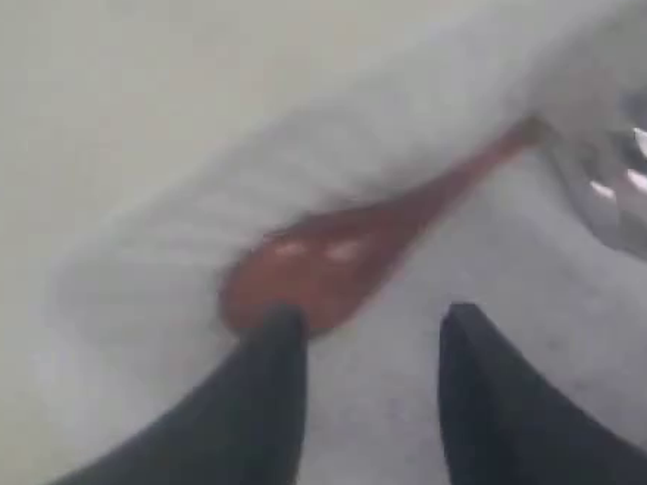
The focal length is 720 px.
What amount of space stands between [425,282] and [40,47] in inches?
6.69

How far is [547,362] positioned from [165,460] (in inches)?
6.81

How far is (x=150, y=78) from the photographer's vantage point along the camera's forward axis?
265 millimetres

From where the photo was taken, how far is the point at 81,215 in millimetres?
268

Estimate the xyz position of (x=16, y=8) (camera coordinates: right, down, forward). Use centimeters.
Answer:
(-11.7, -9.0, 28.3)

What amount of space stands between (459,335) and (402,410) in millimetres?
139

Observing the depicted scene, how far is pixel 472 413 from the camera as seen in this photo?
0.089 m

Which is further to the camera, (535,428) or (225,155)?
(225,155)

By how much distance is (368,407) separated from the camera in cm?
23.6

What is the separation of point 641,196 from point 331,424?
0.122m

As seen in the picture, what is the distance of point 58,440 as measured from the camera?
263 mm

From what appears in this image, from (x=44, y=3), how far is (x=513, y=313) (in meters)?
0.208

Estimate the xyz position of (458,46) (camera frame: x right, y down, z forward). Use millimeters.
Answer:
(46, -67, 240)

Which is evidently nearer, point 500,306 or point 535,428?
point 535,428

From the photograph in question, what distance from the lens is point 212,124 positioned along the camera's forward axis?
0.258 m

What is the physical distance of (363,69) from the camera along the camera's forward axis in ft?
0.809

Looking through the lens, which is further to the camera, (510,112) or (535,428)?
(510,112)

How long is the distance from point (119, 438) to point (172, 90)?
0.121 meters

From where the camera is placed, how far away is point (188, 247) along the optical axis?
10.12 inches

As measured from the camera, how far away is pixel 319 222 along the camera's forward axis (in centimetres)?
23.9

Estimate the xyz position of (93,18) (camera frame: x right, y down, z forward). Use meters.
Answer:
(-0.086, -0.084, 0.273)
